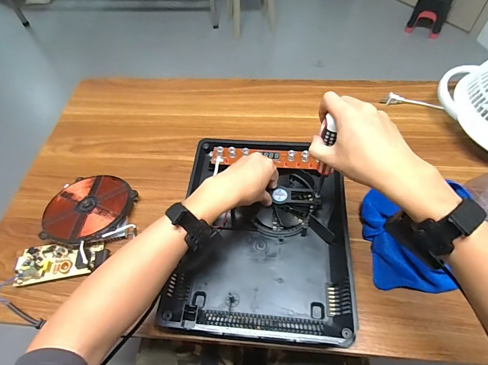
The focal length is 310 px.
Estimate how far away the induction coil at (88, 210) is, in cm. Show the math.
Edge pixels: (40, 238), (125, 181)
True size ≈ 19.1 cm
Apparent size = √((125 - 40)² + (238 - 181)²) = 102 px
Distance from the camera = focal length · true size / apparent size = 310 · 19.1 / 102 = 58.0 cm
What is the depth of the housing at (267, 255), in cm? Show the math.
Edge pixels: (255, 140), (255, 341)
True size ≈ 33.8 cm
Apparent size = 341 - 140 = 201 px
Distance from the camera = focal length · true size / apparent size = 310 · 33.8 / 201 = 52.1 cm
